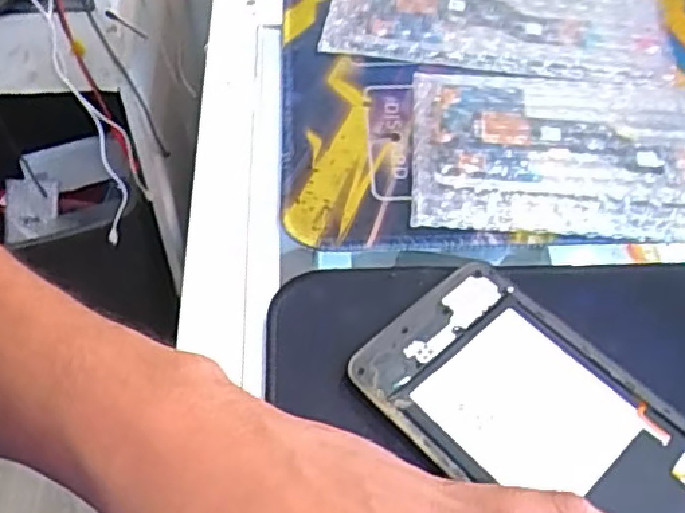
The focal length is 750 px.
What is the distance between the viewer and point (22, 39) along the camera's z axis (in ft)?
2.860

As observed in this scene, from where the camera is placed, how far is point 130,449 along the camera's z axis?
21.2 centimetres

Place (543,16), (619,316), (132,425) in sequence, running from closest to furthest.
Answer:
(132,425) → (619,316) → (543,16)

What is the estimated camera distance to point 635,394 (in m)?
0.262

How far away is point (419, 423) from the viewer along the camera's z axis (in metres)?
0.256

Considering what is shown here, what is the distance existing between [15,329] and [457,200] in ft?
0.581

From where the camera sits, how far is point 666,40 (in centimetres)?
37.6

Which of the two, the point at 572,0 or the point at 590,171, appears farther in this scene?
the point at 572,0

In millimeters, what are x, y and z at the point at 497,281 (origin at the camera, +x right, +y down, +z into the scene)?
(60, 10, 289)

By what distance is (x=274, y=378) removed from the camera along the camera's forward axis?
276mm

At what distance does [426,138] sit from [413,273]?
0.229ft

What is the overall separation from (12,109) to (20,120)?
1.7cm

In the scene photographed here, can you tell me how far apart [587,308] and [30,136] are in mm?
888

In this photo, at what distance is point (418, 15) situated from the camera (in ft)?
1.264

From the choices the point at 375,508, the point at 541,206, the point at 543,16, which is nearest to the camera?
the point at 375,508

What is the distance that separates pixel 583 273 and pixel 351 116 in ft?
0.422

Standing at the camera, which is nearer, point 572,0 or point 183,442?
point 183,442

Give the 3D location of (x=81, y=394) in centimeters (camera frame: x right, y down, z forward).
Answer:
(-7.8, 4.1, 22.2)

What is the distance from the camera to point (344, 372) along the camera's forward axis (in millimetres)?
269

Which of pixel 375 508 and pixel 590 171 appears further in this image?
pixel 590 171

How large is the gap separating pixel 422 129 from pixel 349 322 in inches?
4.16

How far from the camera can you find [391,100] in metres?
0.360

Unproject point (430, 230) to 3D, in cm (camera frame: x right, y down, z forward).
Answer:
(3.6, -1.1, 31.0)
